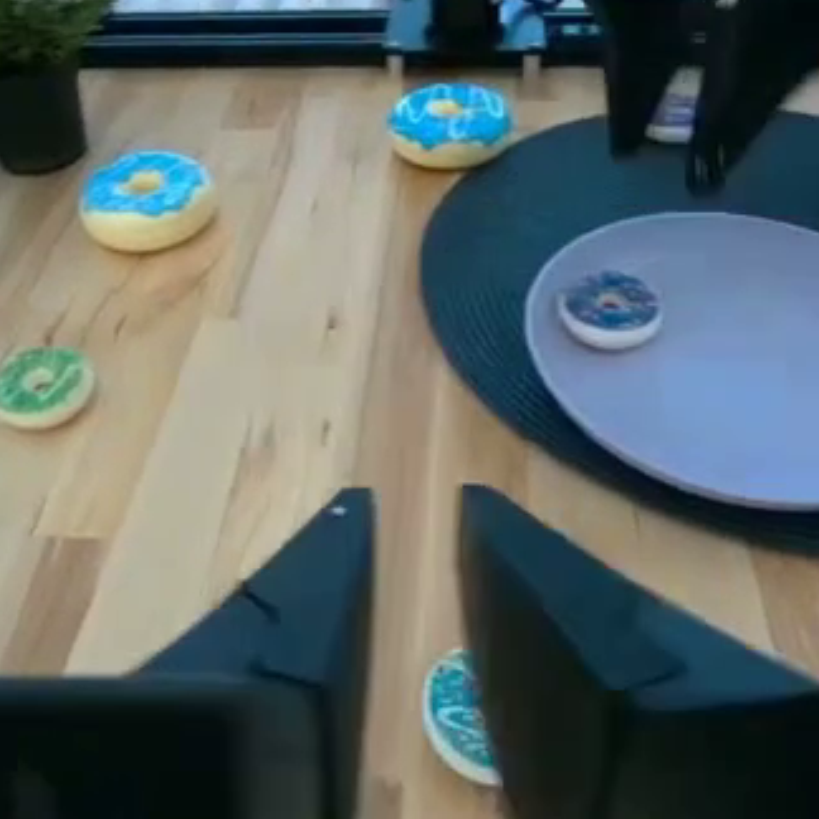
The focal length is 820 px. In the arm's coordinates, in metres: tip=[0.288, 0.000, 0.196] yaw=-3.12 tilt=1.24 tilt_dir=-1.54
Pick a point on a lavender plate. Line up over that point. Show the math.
Lavender plate: pixel (800, 398)
Spot straight below the gripper: below the image
Gap right in the image ≈ 0.191 m
Gap up in the image ≈ 0.215 m
Image right, in the arm's axes = (cos(yaw), sin(yaw)) = (cos(-3.12), sin(-3.12)) = (-1.000, -0.022)
Image up, in the arm's axes = (-sin(yaw), cos(yaw)) = (0.022, -1.000)
Move = gap right × image right + gap up × image up = 0.191 × (-1.000, -0.022) + 0.215 × (0.022, -1.000) = (-0.186, -0.219) m
Goal = tip + move = (0.288, 0.000) + (-0.186, -0.219) = (0.102, -0.219) m
Length of the move = √((-0.186)² + (-0.219)²) = 0.287 m
Already lined up (within 0.02 m)? 0.287 ≥ 0.02, so no
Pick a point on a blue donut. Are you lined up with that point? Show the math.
Blue donut: pixel (107, 198)
Spot straight below the gripper: below the image
Gap right in the image ≈ -0.163 m
Gap up in the image ≈ 0.386 m
Image right, in the arm's axes = (cos(yaw), sin(yaw)) = (cos(-3.12), sin(-3.12)) = (-1.000, -0.022)
Image up, in the arm's axes = (-sin(yaw), cos(yaw)) = (0.022, -1.000)
Move = gap right × image right + gap up × image up = -0.163 × (-1.000, -0.022) + 0.386 × (0.022, -1.000) = (0.171, -0.382) m
Goal = tip + move = (0.288, 0.000) + (0.171, -0.382) = (0.459, -0.382) m
Length of the move = √(0.171² + (-0.382)²) = 0.419 m
Lined up (within 0.02 m)? 0.419 ≥ 0.02, so no
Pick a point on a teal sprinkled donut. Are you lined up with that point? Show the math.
Teal sprinkled donut: pixel (46, 375)
Spot straight below the gripper: below the image
Gap right in the image ≈ -0.167 m
Gap up in the image ≈ 0.245 m
Image right, in the arm's axes = (cos(yaw), sin(yaw)) = (cos(-3.12), sin(-3.12)) = (-1.000, -0.022)
Image up, in the arm's axes = (-sin(yaw), cos(yaw)) = (0.022, -1.000)
Move = gap right × image right + gap up × image up = -0.167 × (-1.000, -0.022) + 0.245 × (0.022, -1.000) = (0.172, -0.241) m
Goal = tip + move = (0.288, 0.000) + (0.172, -0.241) = (0.460, -0.241) m
Length of the move = √(0.172² + (-0.241)²) = 0.296 m
Lined up (within 0.02 m)? 0.296 ≥ 0.02, so no
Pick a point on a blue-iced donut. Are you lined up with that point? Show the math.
Blue-iced donut: pixel (607, 302)
Spot straight below the gripper: below the image
Gap right in the image ≈ 0.113 m
Gap up in the image ≈ 0.272 m
Image right, in the arm's axes = (cos(yaw), sin(yaw)) = (cos(-3.12), sin(-3.12)) = (-1.000, -0.022)
Image up, in the arm's axes = (-sin(yaw), cos(yaw)) = (0.022, -1.000)
Move = gap right × image right + gap up × image up = 0.113 × (-1.000, -0.022) + 0.272 × (0.022, -1.000) = (-0.107, -0.274) m
Goal = tip + move = (0.288, 0.000) + (-0.107, -0.274) = (0.181, -0.274) m
Length of the move = √((-0.107)² + (-0.274)²) = 0.294 m
Lined up (within 0.02 m)? 0.294 ≥ 0.02, so no
